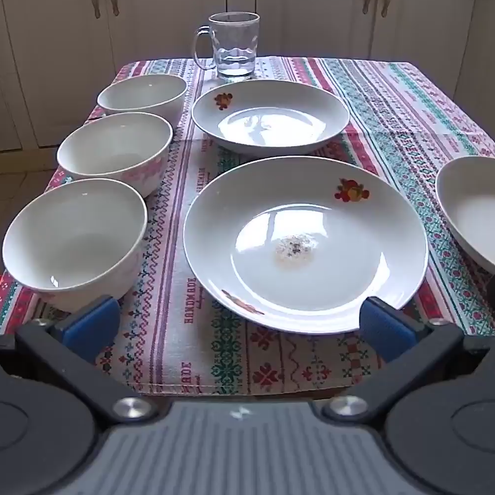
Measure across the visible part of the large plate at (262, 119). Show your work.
Real span ≈ 17.7 cm
Edge pixels: (192, 118), (349, 118)
Apparent span = 349 − 192 = 157 px
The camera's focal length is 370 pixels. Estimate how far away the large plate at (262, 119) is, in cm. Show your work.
Depth = focal length × real span ÷ apparent span = 370 × 17.7 ÷ 157 = 41.7 cm
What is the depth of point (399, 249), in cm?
26.3
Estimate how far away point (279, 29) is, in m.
1.035
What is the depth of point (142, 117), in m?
0.357
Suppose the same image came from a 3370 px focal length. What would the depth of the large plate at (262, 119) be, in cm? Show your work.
Depth = focal length × real span ÷ apparent span = 3370 × 17.7 ÷ 157 = 379.9 cm
